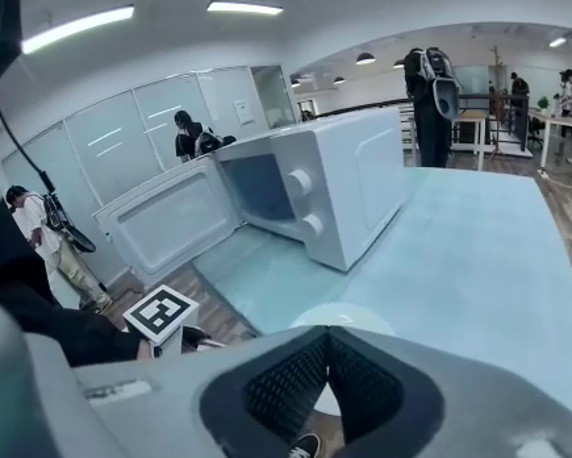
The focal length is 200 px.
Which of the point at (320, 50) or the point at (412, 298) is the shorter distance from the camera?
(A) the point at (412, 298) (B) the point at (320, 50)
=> A
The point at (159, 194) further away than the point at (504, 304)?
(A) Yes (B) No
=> A
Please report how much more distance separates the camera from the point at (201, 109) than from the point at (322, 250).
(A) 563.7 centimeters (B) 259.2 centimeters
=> B
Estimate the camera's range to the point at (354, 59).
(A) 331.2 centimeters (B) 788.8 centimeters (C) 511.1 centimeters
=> A
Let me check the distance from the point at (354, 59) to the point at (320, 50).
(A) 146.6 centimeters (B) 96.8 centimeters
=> B
